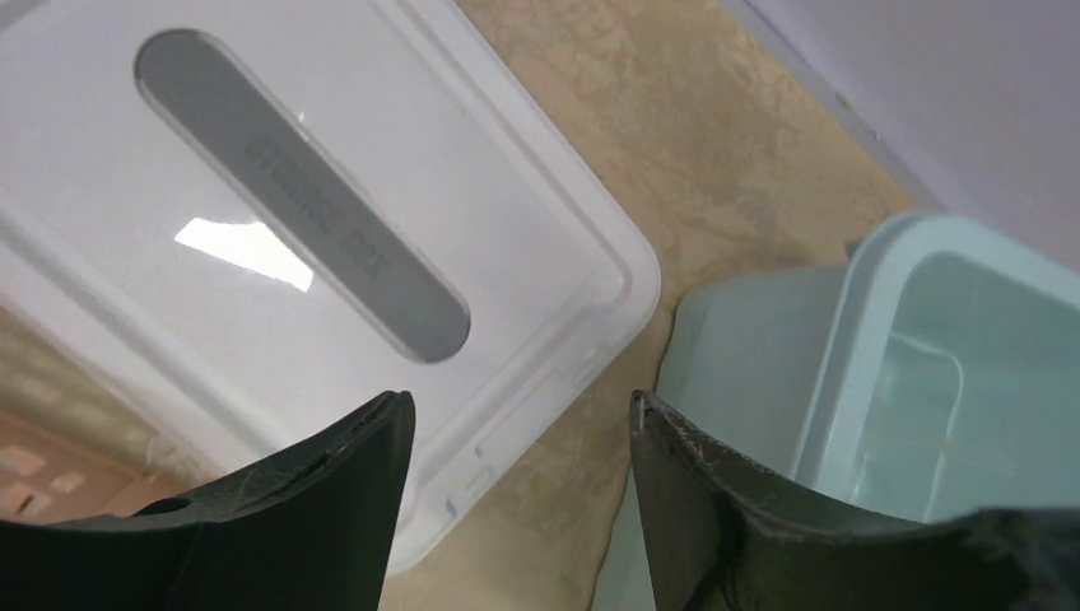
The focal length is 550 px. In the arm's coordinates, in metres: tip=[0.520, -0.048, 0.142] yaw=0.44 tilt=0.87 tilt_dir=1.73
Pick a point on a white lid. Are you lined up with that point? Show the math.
White lid: pixel (241, 353)
Spot straight below the gripper: (454, 362)
Gap right in the picture: about -0.087 m
Gap up in the picture: about 0.006 m
Picture right, in the arm's axes = (cos(yaw), sin(yaw)) = (cos(0.44), sin(0.44)) = (0.905, 0.426)
Picture up, in the arm's axes = (-sin(yaw), cos(yaw)) = (-0.426, 0.905)
Move = gap right * picture right + gap up * picture up = -0.087 * (0.905, 0.426) + 0.006 * (-0.426, 0.905) = (-0.081, -0.032) m
Goal = tip + move = (0.520, -0.048) + (-0.081, -0.032) = (0.439, -0.080) m
Distance to move = sqrt((-0.081)^2 + (-0.032)^2) = 0.087 m
Lined up (within 0.02 m)? 0.087 >= 0.02, so no
